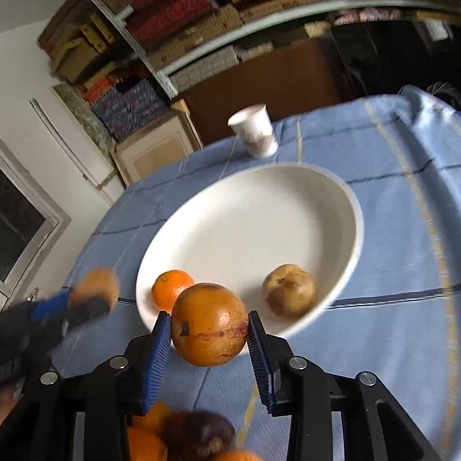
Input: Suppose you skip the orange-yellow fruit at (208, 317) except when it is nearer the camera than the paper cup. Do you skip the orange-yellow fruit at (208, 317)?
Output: no
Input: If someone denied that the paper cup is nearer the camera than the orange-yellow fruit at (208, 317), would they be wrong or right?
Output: right
